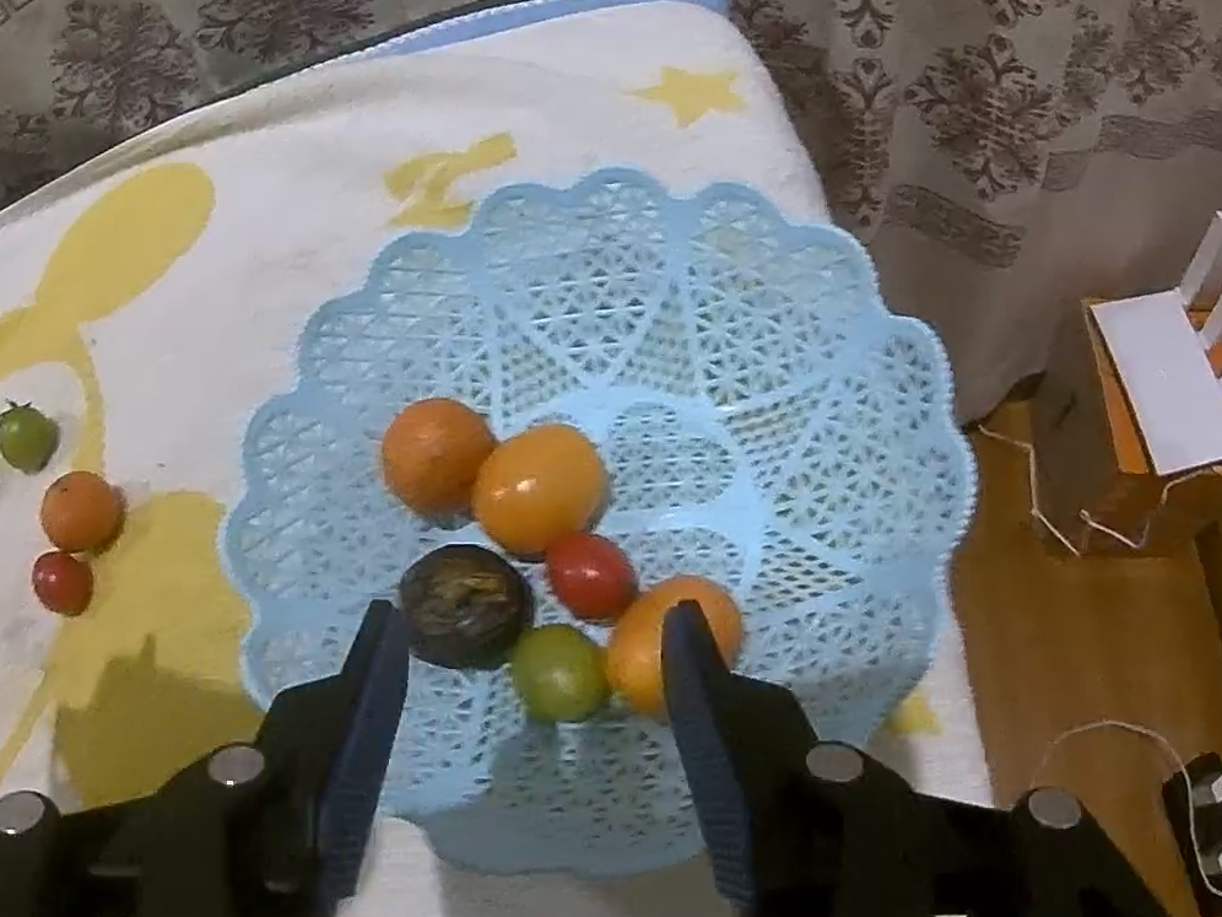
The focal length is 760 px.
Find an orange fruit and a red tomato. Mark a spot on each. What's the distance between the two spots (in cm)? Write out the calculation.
Orange fruit: pixel (539, 490), depth ~ 22.6 cm
Red tomato: pixel (594, 580), depth ~ 21.4 cm
Difference in the image plane ~ 3.0 cm
Depth difference = 22.6 - 21.4 = 1.2 cm
Total distance = sqrt(difference in the image plane**2 + depth difference**2) = sqrt(3.0**2 + 1.2**2) = 3.2 cm
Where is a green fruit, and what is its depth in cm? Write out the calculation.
Pixel: (552, 668)
Opposite edges: (513, 682), (602, 665)
Apparent size = sqrt((602 - 513)**2 + (682 - 665)**2) = 91 px
True size ~ 2.6 cm
Depth = focal length * true size / apparent size = 760 * 2.6 / 91 = 21.7 cm
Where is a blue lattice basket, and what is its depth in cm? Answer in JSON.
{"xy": [771, 424], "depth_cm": 24.0}
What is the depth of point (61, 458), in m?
0.35
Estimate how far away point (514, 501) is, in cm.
22.7
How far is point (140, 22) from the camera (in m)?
0.45
